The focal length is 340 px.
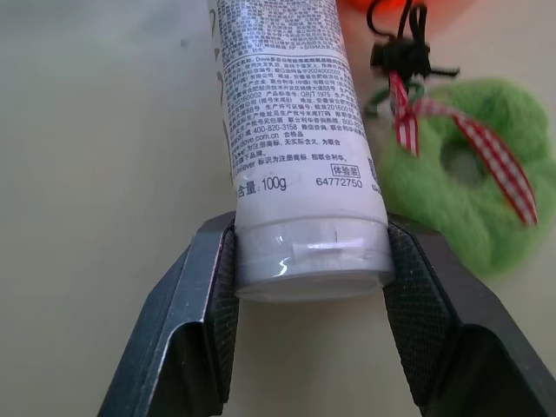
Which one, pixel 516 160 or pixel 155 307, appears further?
pixel 516 160

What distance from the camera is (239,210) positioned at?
0.083m

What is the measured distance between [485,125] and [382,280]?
7.6 cm

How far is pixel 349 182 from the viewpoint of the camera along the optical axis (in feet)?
0.268

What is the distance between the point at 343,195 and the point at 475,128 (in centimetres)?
6.9

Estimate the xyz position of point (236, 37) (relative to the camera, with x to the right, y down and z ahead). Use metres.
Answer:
(-0.012, -0.052, 0.103)

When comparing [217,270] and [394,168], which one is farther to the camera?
[394,168]

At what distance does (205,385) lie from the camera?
6.5 centimetres

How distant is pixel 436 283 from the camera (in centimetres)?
6.3

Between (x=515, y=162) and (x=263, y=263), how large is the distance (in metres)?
0.091

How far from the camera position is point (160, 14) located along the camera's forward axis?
157 millimetres

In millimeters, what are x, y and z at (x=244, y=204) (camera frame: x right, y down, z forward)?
(-7, -1, 82)

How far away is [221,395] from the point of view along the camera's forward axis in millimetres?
68

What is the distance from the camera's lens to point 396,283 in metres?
0.080

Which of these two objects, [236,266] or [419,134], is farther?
[419,134]

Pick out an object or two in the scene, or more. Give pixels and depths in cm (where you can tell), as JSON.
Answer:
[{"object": "white tube", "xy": [290, 148], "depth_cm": 8.3}, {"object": "green ring", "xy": [474, 166]}, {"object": "green tassel", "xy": [474, 186], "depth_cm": 11.4}]

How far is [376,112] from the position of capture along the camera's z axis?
12.8 cm

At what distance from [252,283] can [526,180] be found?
93mm
